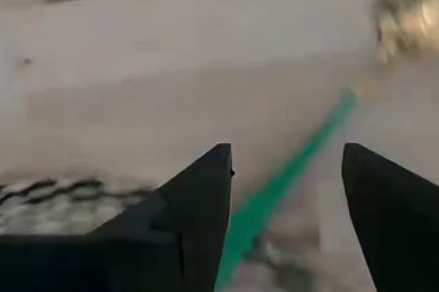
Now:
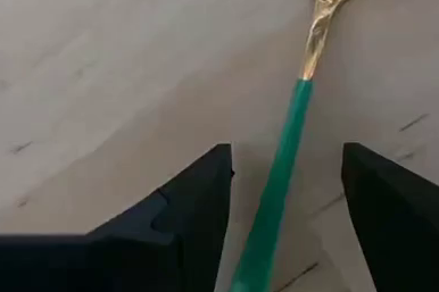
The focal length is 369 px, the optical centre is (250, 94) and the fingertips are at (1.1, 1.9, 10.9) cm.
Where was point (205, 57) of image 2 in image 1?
[296, 47]
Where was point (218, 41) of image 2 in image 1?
[309, 41]
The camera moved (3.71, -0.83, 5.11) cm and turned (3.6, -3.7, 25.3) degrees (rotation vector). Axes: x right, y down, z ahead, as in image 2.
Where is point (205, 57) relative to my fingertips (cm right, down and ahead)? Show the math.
Same point in image 1: (296, 47)
Lens distortion: small
With the camera's turn undone = (296, 47) rotated by (-3.6, 3.7, -25.3) degrees = (300, 49)
Disparity in x = 300 − 205 = 95 px
Pixels from centre = 300 − 250 = 50 px
Depth = (focal length × move right − pixels from centre × move ahead) / disparity = (369 × 3.71 − 50 × 5.11) / 95 = (1368.99 − 255.5) / 95 = 1113.49 / 95 = 11.7 cm
Right of the camera = (x − centre x) × depth / focal length = (205 − 250) × 11.7 / 369 = -1.4 cm
Down from the camera = (y − centre y) × depth / focal length = (57 − 94) × 11.7 / 369 = -1.2 cm
Offset = (right, down, depth) − fingertips = (-1.4, -1.2, 11.7) − (1.1, 1.9, 10.9) = (-2.5, -3.1, 0.8) cm
Would the fingertips close on that exact spot? no
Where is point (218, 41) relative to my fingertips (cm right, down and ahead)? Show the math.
Same point in image 1: (309, 41)
Lens distortion: small
With the camera's turn undone = (309, 41) rotated by (-3.6, 3.7, -25.3) degrees = (309, 38)
Disparity in x = 309 − 218 = 91 px
Pixels from centre = 309 − 250 = 59 px
Depth = (focal length × move right − pixels from centre × move ahead) / disparity = (369 × 3.71 − 59 × 5.11) / 91 = (1368.99 − 301.49) / 91 = 1067.5 / 91 = 11.7 cm
Right of the camera = (x − centre x) × depth / focal length = (218 − 250) × 11.7 / 369 = -1.0 cm
Down from the camera = (y − centre y) × depth / focal length = (41 − 94) × 11.7 / 369 = -1.7 cm
Offset = (right, down, depth) − fingertips = (-1.0, -1.7, 11.7) − (1.1, 1.9, 10.9) = (-2.1, -3.6, 0.8) cm
Would the fingertips close on that exact spot? no
